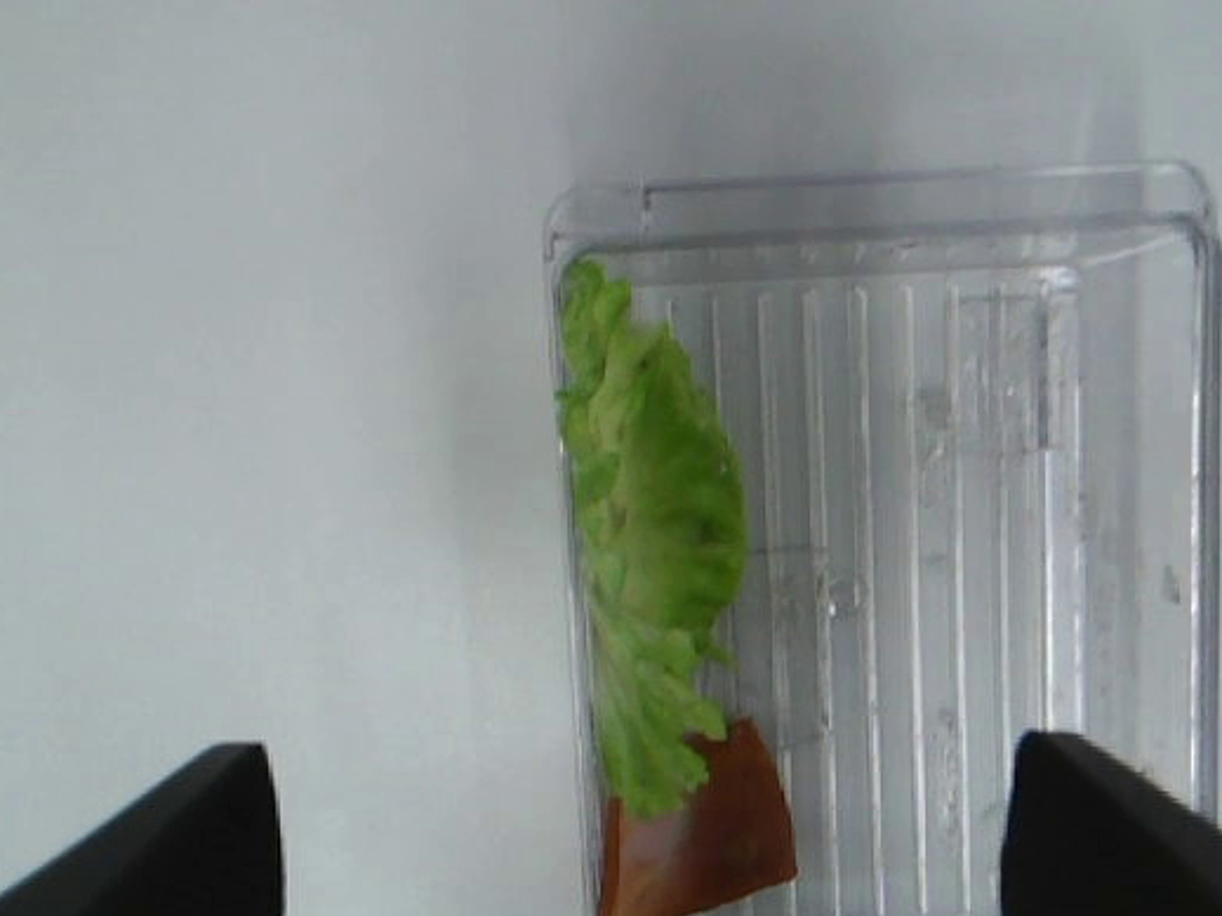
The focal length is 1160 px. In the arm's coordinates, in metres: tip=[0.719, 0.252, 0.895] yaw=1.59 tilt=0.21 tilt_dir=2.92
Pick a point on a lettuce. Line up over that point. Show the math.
Lettuce: pixel (658, 493)
Going straight down, the gripper lands at: (608, 620)
Gap right in the image ≈ 0.014 m
Gap up in the image ≈ 0.012 m
Image right, in the arm's axes = (cos(yaw), sin(yaw)) = (cos(1.59), sin(1.59)) = (-0.019, 1.000)
Image up, in the arm's axes = (-sin(yaw), cos(yaw)) = (-1.000, -0.019)
Move = gap right · image right + gap up · image up = 0.014 · (-0.019, 1.000) + 0.012 · (-1.000, -0.019) = (-0.012, 0.014) m
New position = tip + move = (0.719, 0.252) + (-0.012, 0.014) = (0.707, 0.266) m
Distance to move = √((-0.012)² + 0.014²) = 0.018 m
Already lined up (within 0.02 m)? 0.018 < 0.02, so yes
